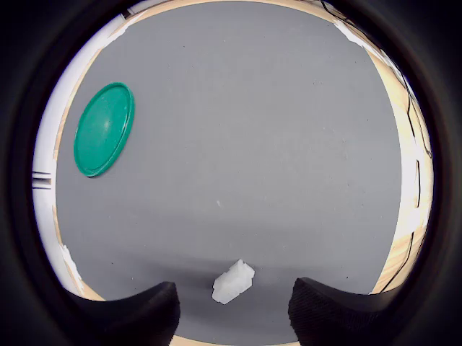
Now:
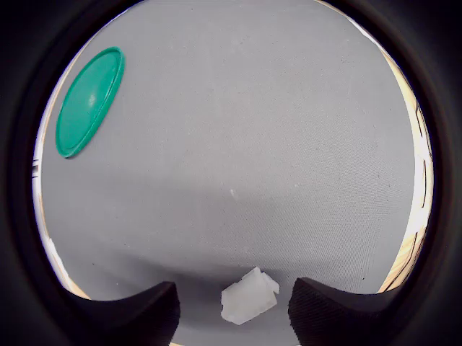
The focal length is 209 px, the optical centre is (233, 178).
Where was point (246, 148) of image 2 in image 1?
[227, 171]
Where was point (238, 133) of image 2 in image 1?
[221, 161]
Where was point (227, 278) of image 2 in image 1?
[218, 270]
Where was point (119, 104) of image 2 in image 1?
[134, 138]
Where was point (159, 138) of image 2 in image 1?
[166, 165]
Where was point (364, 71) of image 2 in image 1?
[338, 87]
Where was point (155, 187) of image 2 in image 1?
[165, 200]
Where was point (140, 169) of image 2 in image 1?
[154, 187]
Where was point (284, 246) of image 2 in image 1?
[260, 243]
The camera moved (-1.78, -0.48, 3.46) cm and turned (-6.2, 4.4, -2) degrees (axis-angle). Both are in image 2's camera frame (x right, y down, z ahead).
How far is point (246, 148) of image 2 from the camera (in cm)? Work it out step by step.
Match in image 1: (227, 171)
Lens distortion: small
Without the rotation = (227, 171) rotated by (6.2, -4.4, 2) degrees = (211, 148)
Shift in x = 211 − 246 = -35 px
Pixels from centre = 211 − 233 = -22 px
Depth = (focal length × move right − pixels from centre × move ahead) ÷ shift = (209 × (-1.78) − (-22) × 3.46) ÷ (-35) = (-372.02 − (-76.12)) ÷ (-35) = -295.9 ÷ (-35) = 8.5 cm
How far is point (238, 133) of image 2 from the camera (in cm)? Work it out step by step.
Match in image 1: (221, 161)
Lens distortion: small
Without the rotation = (221, 161) rotated by (6.2, -4.4, 2) degrees = (205, 137)
Shift in x = 205 − 238 = -33 px
Pixels from centre = 205 − 233 = -28 px
Depth = (focal length × move right − pixels from centre × move ahead) ÷ shift = (209 × (-1.78) − (-28) × 3.46) ÷ (-33) = (-372.02 − (-96.88)) ÷ (-33) = -275.14 ÷ (-33) = 8.3 cm
